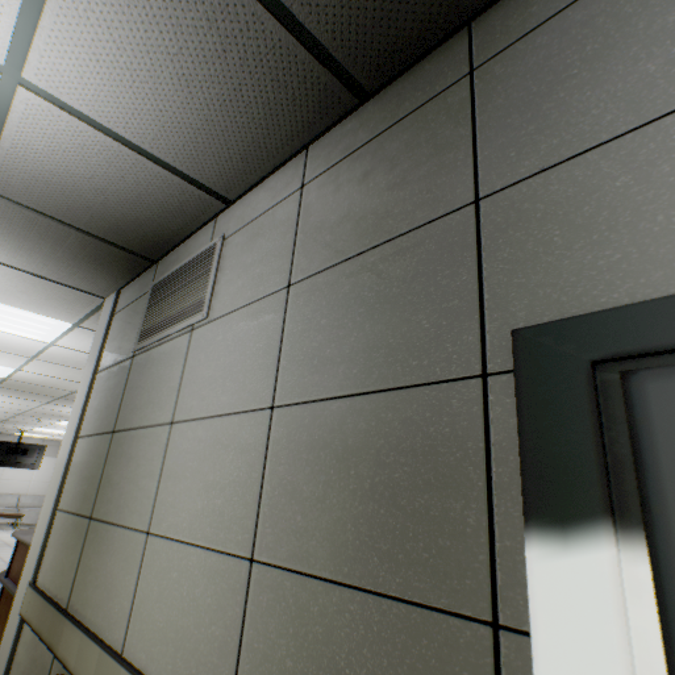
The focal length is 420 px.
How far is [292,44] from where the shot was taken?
4.88ft

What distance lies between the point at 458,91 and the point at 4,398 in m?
10.8

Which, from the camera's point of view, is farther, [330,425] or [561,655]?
[330,425]

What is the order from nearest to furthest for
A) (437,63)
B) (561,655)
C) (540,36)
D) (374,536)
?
(561,655) → (374,536) → (540,36) → (437,63)

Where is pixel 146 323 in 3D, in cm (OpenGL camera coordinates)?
(-121, 9, -275)

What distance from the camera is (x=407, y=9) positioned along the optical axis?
134 centimetres

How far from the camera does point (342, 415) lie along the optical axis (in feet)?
4.07

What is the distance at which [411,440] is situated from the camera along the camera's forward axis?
1040mm

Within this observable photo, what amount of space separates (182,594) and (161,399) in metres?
1.00

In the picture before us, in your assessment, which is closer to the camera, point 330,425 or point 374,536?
point 374,536

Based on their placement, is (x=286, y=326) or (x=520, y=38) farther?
(x=286, y=326)

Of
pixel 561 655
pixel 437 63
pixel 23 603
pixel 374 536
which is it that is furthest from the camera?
pixel 23 603

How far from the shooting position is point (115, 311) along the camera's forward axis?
3.49m

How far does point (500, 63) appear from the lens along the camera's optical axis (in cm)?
122

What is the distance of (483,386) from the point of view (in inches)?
37.1

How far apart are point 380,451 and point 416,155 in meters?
0.94

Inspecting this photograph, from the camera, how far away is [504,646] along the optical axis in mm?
753

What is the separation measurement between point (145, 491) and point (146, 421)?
40 centimetres

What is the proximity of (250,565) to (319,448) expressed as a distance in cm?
45

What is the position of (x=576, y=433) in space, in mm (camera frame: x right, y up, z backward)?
(440, -176, -750)

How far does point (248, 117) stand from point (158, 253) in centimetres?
144

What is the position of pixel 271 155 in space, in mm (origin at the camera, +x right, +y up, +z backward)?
(-302, 844, -1986)

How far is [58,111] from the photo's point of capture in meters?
1.87
